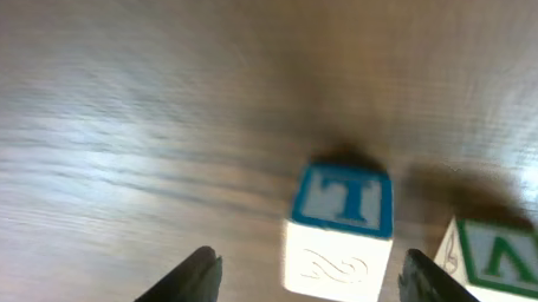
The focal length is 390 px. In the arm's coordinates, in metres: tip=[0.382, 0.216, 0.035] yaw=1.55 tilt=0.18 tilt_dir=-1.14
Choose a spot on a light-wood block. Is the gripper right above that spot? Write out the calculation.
Light-wood block: at (338, 224)
Going straight down, the gripper lands at: (316, 224)
Error right in the image ~ 0.006 m
Error up in the image ~ 0.000 m
Image right, in the arm's axes = (cos(yaw), sin(yaw)) = (cos(1.55), sin(1.55)) = (0.021, 1.000)
Image up, in the arm's axes = (-sin(yaw), cos(yaw)) = (-1.000, 0.021)
Move = error right * image right + error up * image up = 0.006 * (0.021, 1.000) + 0.000 * (-1.000, 0.021) = (0.000, 0.006) m
New position = tip + move = (0.382, 0.216) + (0.000, 0.006) = (0.382, 0.222) m
Length of the move = sqrt(0.000**2 + 0.006**2) = 0.006 m
Lined up (within 0.02 m)? 0.006 < 0.02, so yes
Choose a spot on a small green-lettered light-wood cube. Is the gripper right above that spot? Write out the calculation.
Small green-lettered light-wood cube: at (493, 257)
Going straight down, the gripper lands at: (316, 224)
Error right in the image ~ 0.054 m
Error up in the image ~ -0.018 m
Image right, in the arm's axes = (cos(yaw), sin(yaw)) = (cos(1.55), sin(1.55)) = (0.021, 1.000)
Image up, in the arm's axes = (-sin(yaw), cos(yaw)) = (-1.000, 0.021)
Move = error right * image right + error up * image up = 0.054 * (0.021, 1.000) + (-0.018) * (-1.000, 0.021) = (0.019, 0.054) m
New position = tip + move = (0.382, 0.216) + (0.019, 0.054) = (0.401, 0.270) m
Length of the move = sqrt(0.019**2 + 0.054**2) = 0.057 m
Lined up (within 0.02 m)? 0.057 >= 0.02, so no
